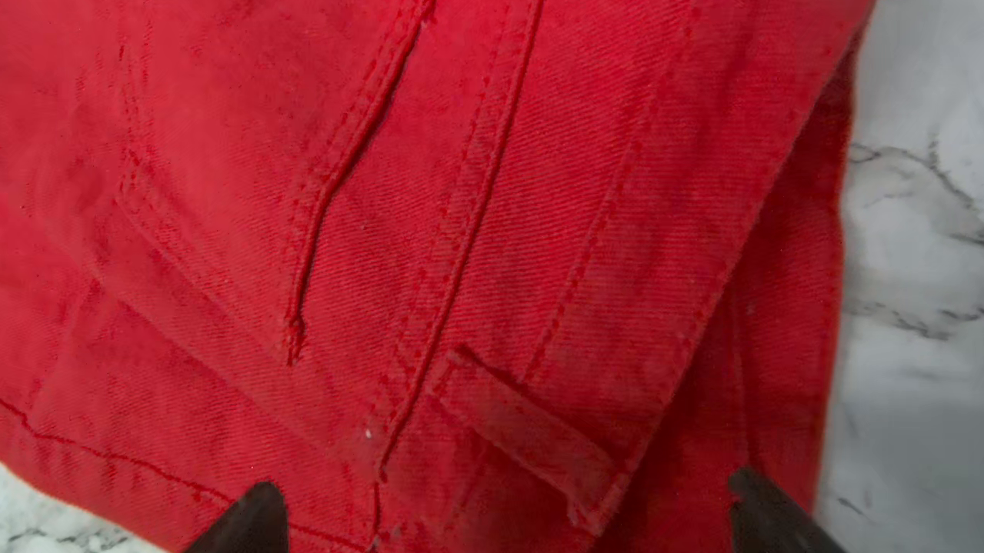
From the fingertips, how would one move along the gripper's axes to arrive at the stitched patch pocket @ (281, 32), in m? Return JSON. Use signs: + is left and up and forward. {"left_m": 0.074, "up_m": 0.065, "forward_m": 0.111}
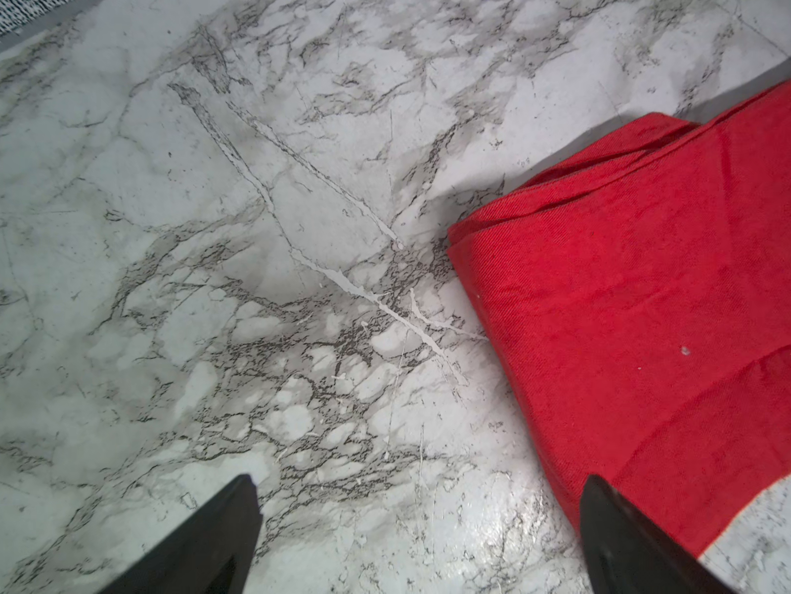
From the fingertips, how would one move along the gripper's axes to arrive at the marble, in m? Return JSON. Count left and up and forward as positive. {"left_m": 0.150, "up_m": 0.056, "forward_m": 0.192}
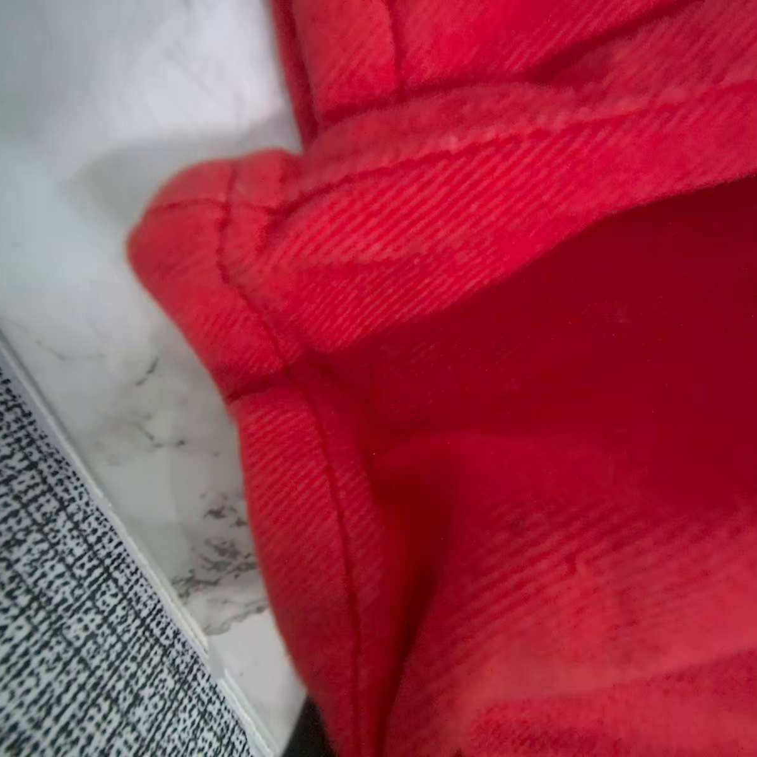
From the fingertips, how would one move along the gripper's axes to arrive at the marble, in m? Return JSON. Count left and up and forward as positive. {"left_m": 0.059, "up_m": 0.095, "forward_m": 0.026}
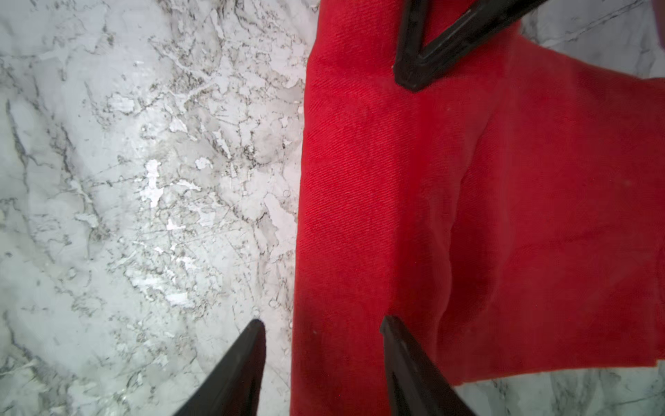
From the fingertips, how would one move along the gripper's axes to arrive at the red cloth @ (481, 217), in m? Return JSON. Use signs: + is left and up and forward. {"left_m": -0.095, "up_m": 0.017, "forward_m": 0.061}
